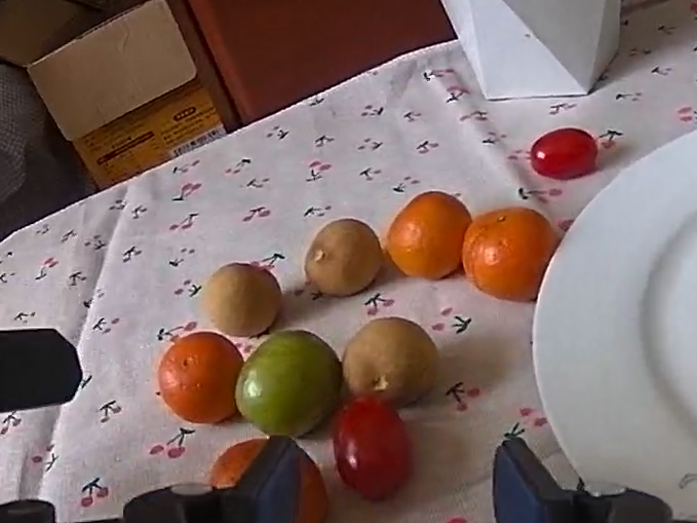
Does moving the white angular pot seen at (531, 4) to the image centre require increasing its x-coordinate? no
If the white angular pot seen at (531, 4) were shoved to the right across the picture, would it head toward the middle or the edge? the edge
